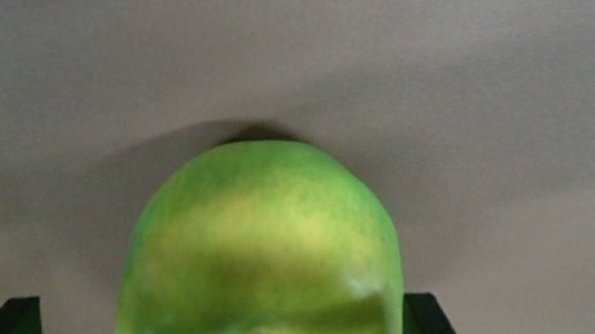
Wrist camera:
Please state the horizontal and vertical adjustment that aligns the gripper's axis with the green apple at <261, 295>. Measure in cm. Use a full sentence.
Lining the jaws up with the green apple at <261, 295> requires a translation of 1.0 cm right and 1.4 cm up.
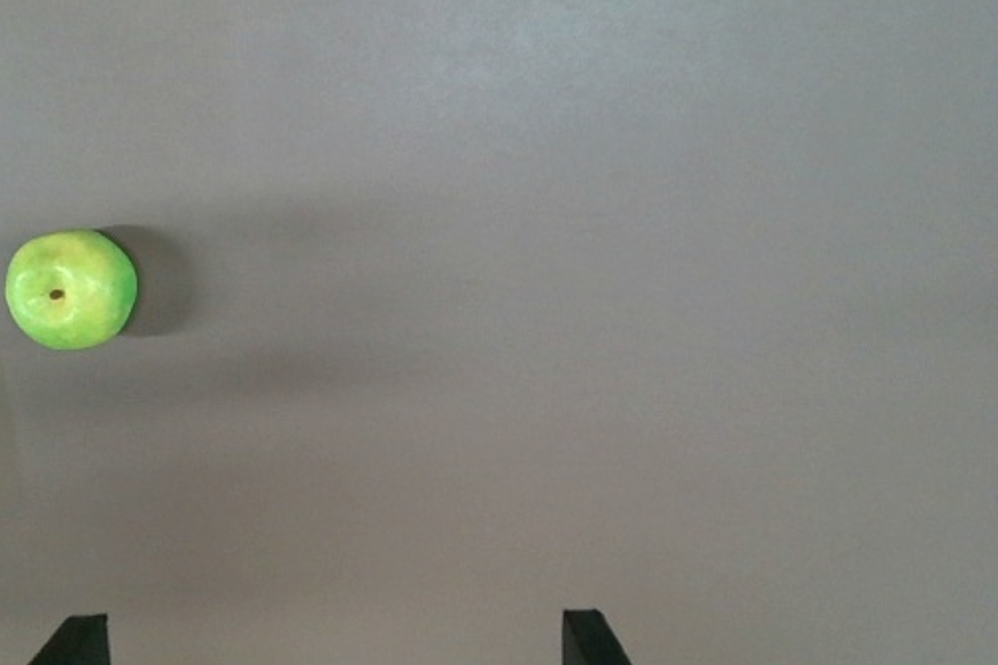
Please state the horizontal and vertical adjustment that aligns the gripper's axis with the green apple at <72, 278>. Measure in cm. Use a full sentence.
Lining the jaws up with the green apple at <72, 278> requires a translation of 18.7 cm left and 6.5 cm up.
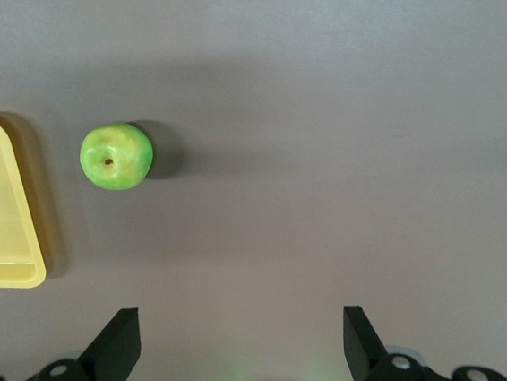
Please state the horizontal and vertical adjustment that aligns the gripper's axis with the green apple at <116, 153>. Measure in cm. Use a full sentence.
Lining the jaws up with the green apple at <116, 153> requires a translation of 15.7 cm left and 7.0 cm up.
